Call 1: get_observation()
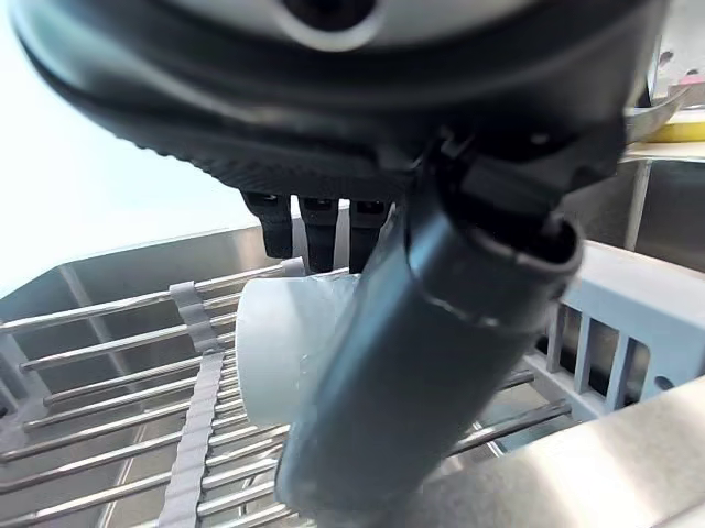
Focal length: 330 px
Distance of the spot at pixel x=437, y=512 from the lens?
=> 9.2 centimeters
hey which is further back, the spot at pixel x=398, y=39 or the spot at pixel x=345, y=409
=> The spot at pixel x=345, y=409
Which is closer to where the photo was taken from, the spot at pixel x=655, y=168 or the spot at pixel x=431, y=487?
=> The spot at pixel x=431, y=487
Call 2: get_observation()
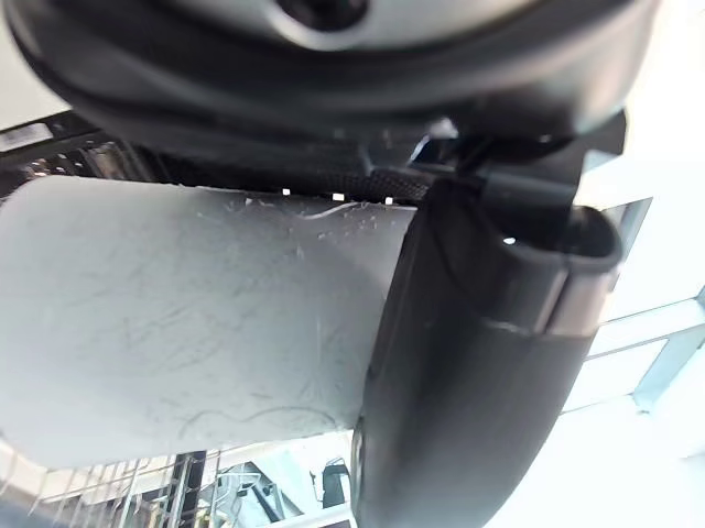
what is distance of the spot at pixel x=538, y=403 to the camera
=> 6.0 centimeters
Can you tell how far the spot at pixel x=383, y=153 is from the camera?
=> 5.8 centimeters
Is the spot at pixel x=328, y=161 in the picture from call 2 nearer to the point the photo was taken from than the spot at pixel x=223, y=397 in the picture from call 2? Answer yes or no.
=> Yes
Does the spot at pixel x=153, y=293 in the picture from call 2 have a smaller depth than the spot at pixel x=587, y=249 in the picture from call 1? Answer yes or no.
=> Yes
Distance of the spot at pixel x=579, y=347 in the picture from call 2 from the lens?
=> 5.6 centimeters
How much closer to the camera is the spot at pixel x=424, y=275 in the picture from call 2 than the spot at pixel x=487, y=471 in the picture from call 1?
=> 4.1 centimeters
